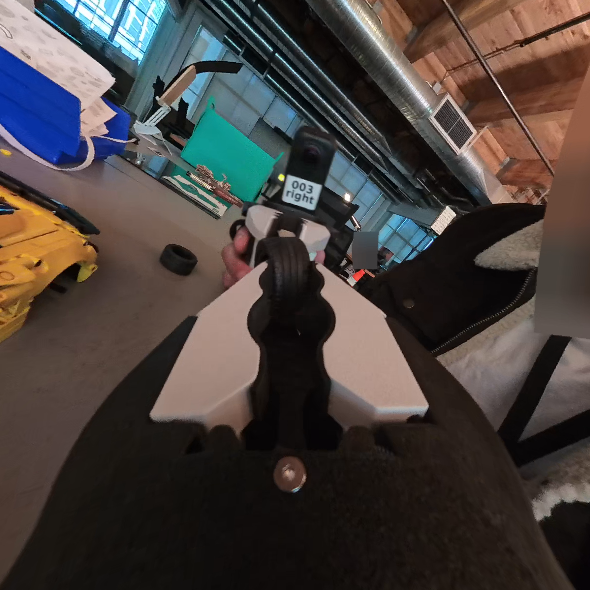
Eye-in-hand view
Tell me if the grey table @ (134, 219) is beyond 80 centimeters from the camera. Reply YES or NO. NO
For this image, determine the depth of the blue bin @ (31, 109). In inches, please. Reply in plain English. Looking through the camera, the blue bin @ (31, 109) is about 13.6 inches away.
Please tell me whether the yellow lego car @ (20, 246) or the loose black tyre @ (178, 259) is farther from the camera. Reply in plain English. In this photo, of the yellow lego car @ (20, 246) and the loose black tyre @ (178, 259), the more distant one is the loose black tyre.
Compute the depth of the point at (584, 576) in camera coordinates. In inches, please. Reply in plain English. The point at (584, 576) is at a depth of 6.4 inches.
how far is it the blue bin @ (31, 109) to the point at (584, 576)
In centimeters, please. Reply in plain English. The segment joining the blue bin @ (31, 109) and the point at (584, 576) has a length of 68.9 centimeters.
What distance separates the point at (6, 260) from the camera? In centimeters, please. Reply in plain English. The camera is separated from the point at (6, 260) by 14.9 centimeters.
